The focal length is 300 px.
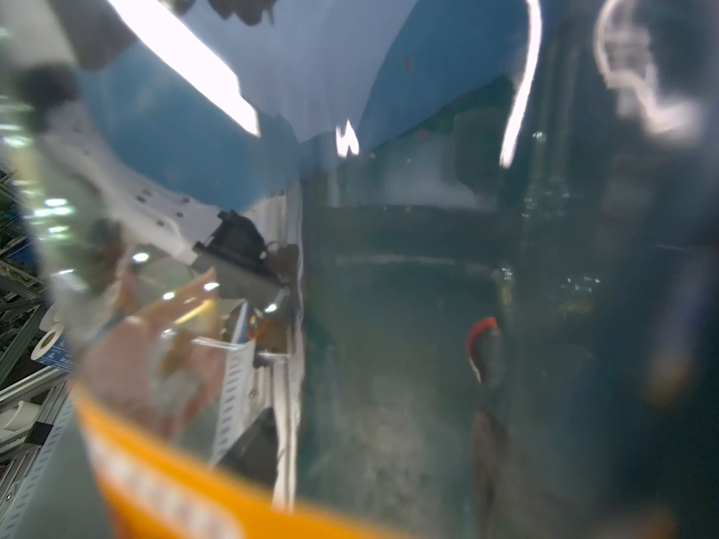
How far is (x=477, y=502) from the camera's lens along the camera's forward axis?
0.211 ft

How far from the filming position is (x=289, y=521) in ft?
0.271

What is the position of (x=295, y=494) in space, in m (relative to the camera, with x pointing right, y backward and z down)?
(-0.017, -0.086, 0.057)

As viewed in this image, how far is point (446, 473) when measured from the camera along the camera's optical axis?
0.082 metres

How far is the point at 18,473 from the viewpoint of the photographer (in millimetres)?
602

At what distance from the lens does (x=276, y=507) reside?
0.067 m

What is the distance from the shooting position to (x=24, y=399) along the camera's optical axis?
29.24 inches

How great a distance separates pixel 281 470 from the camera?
0.234 ft

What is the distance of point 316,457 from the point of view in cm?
8.4

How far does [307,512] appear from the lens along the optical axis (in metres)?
0.077
